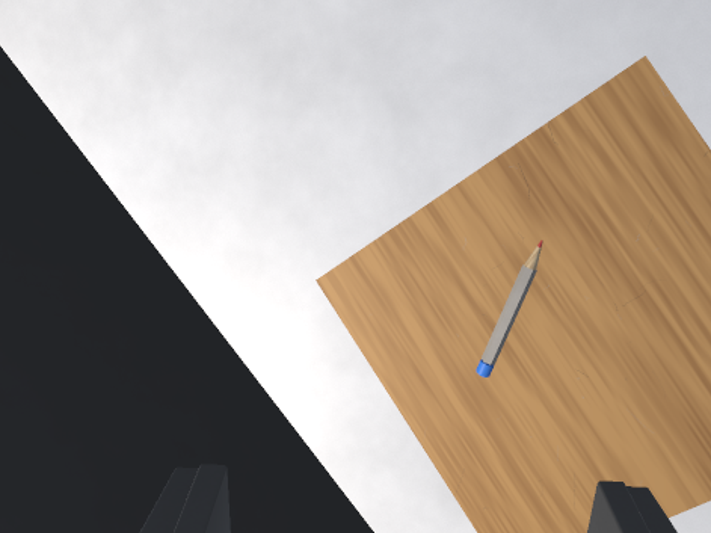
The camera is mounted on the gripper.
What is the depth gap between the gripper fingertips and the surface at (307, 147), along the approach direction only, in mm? 349 millimeters
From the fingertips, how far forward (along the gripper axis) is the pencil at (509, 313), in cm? 27.4 centimeters
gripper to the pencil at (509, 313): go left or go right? Right
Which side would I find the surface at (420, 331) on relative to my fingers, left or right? Right
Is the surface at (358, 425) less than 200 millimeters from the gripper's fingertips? Nope
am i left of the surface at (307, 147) Nope
